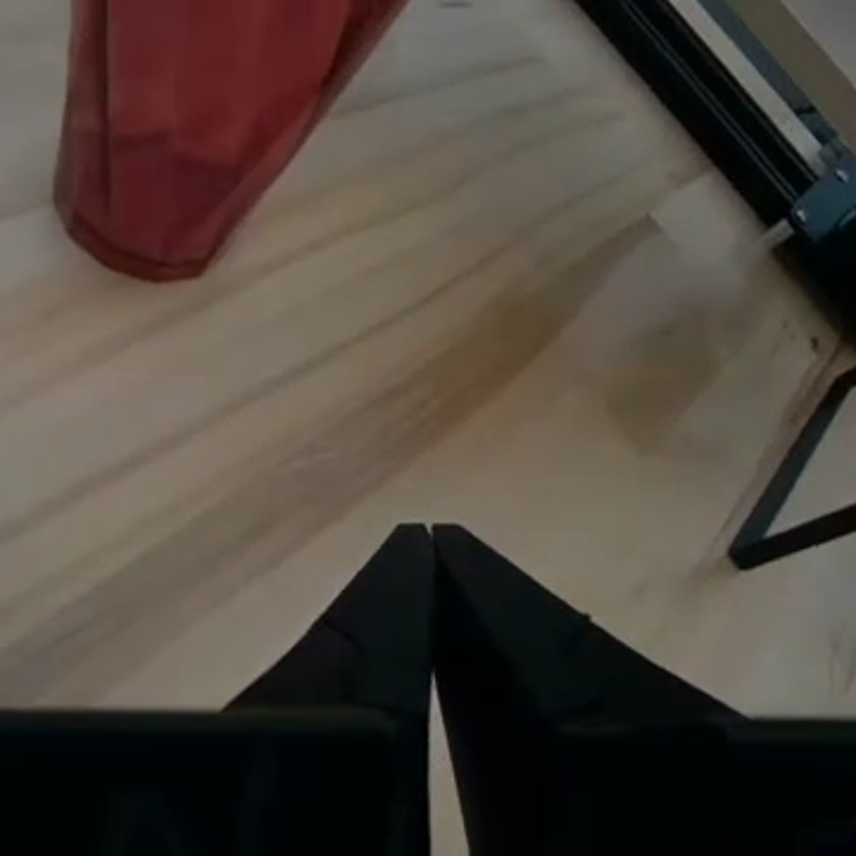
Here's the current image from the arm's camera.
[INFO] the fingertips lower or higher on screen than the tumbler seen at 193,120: lower
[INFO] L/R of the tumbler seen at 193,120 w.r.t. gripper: left
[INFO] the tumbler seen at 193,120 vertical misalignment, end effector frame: up: 65 millimetres
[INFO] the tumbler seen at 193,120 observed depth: 209 millimetres
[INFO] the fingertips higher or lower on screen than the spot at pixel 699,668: higher
